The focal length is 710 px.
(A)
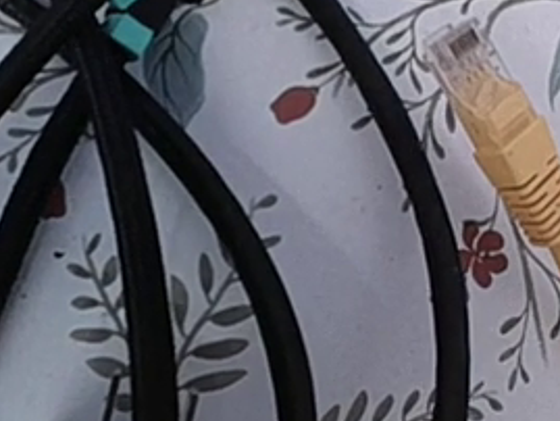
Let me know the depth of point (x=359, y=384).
13.0 centimeters
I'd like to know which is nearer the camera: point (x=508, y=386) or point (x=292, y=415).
point (x=292, y=415)
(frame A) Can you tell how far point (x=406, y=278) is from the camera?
13.7 centimeters
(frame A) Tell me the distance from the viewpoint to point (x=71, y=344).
12.1 centimeters
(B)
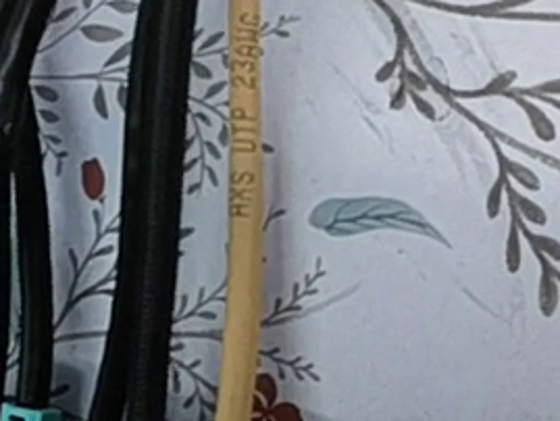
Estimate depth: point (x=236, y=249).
11.9 centimeters
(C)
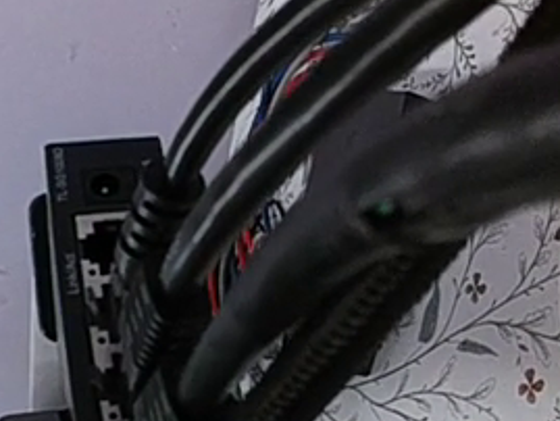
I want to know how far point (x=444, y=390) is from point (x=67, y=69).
55.2 centimeters
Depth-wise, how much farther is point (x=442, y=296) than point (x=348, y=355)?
28.7 centimeters
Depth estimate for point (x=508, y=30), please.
34.8 centimeters
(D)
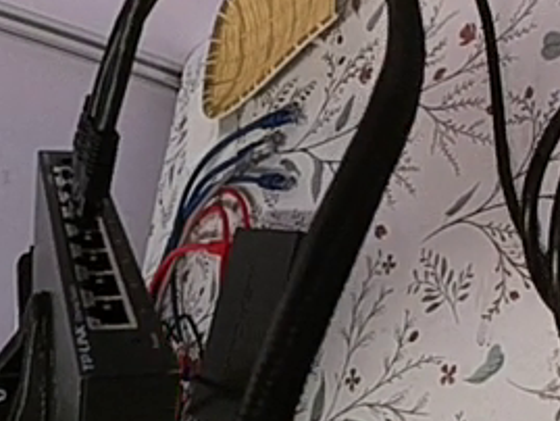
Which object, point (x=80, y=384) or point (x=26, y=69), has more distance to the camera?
point (x=26, y=69)
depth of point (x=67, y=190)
25.3 centimeters
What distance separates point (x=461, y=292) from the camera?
38.3 centimeters
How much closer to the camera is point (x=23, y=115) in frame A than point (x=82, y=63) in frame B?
2.8 centimeters
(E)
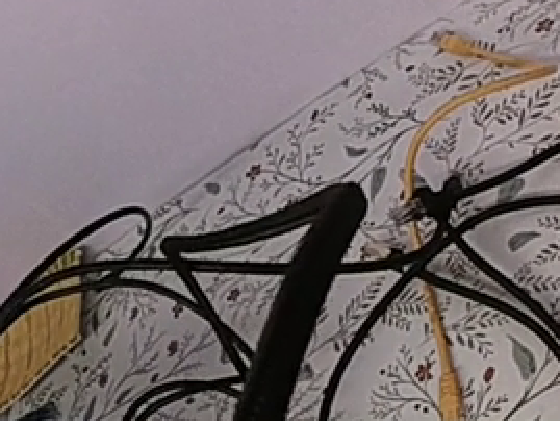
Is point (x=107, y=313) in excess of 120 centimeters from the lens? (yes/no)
no
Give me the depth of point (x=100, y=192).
74.2 centimeters
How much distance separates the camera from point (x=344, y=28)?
60.4 centimeters
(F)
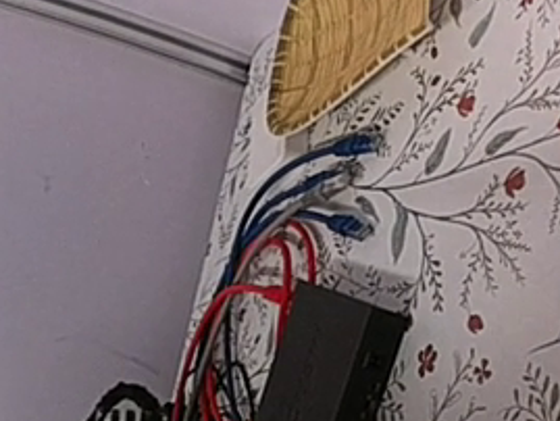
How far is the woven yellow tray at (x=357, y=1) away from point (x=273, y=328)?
27.0 centimeters
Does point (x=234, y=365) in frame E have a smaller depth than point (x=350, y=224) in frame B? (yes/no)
no
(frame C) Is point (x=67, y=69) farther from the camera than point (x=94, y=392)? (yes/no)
yes
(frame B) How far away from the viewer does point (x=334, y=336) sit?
11.8 centimeters
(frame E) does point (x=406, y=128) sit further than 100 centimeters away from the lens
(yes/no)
no
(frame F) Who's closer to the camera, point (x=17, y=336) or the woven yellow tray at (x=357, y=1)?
the woven yellow tray at (x=357, y=1)
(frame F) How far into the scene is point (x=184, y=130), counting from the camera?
80.9 centimeters
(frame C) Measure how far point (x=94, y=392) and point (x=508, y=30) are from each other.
30.4 centimeters
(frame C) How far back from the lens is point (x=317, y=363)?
6.4 centimeters
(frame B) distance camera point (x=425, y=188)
11.7 centimeters
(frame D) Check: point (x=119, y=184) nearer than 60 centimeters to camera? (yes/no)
no
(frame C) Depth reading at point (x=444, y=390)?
33.0 centimeters
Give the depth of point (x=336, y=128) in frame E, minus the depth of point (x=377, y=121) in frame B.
49.8 centimeters
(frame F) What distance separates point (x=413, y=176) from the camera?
43.8 centimeters
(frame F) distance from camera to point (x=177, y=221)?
79.4 centimeters
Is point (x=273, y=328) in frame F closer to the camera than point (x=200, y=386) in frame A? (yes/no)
no
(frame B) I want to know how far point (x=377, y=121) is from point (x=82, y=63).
7.2 centimeters
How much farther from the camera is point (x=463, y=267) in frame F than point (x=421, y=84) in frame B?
24.9 centimeters
